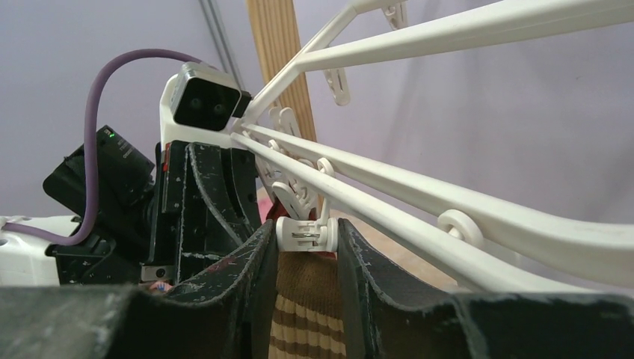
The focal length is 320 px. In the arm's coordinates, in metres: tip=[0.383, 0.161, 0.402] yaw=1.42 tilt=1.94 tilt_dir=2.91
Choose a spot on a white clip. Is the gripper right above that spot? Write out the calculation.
White clip: at (304, 235)
Where the gripper would land: (311, 237)
Gap right in the picture ≈ -0.003 m
Gap up in the picture ≈ 0.002 m
Picture right, in the arm's axes = (cos(yaw), sin(yaw)) = (cos(1.42), sin(1.42)) = (0.150, 0.989)
Picture up, in the arm's axes = (-sin(yaw), cos(yaw)) = (-0.989, 0.150)
Move = gap right × picture right + gap up × picture up = -0.003 × (0.150, 0.989) + 0.002 × (-0.989, 0.150) = (-0.002, -0.003) m
Goal = tip + move = (0.383, 0.161) + (-0.002, -0.003) = (0.381, 0.158) m
Distance to move = √((-0.002)² + (-0.003)²) = 0.004 m
Lined up (within 0.02 m)? 0.004 < 0.02, so yes
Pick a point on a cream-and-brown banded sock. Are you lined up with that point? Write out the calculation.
Cream-and-brown banded sock: at (306, 325)
Where the gripper would land: (311, 237)
Gap right in the picture ≈ -0.013 m
Gap up in the picture ≈ -0.009 m
Picture right, in the arm's axes = (cos(yaw), sin(yaw)) = (cos(1.42), sin(1.42)) = (0.150, 0.989)
Picture up, in the arm's axes = (-sin(yaw), cos(yaw)) = (-0.989, 0.150)
Move = gap right × picture right + gap up × picture up = -0.013 × (0.150, 0.989) + (-0.009) × (-0.989, 0.150) = (0.007, -0.014) m
Goal = tip + move = (0.383, 0.161) + (0.007, -0.014) = (0.390, 0.147) m
Distance to move = √(0.007² + (-0.014)²) = 0.016 m
Lined up (within 0.02 m)? 0.016 < 0.02, so yes
